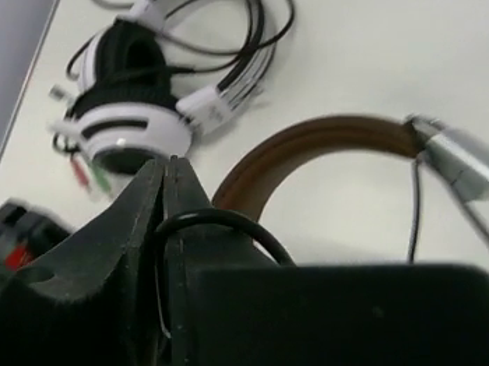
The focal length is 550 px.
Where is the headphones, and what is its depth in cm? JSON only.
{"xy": [126, 119], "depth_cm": 43.6}
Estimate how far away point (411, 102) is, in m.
0.392
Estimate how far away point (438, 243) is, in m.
0.348
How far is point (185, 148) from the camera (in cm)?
46.8
